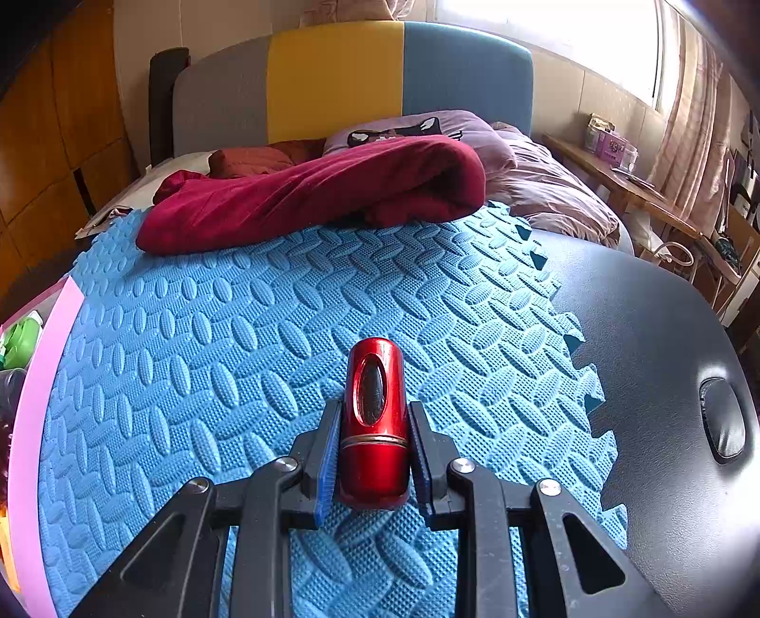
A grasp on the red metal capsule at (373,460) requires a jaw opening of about 2.5 centimetres.
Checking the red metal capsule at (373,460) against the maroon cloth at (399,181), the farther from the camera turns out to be the maroon cloth.
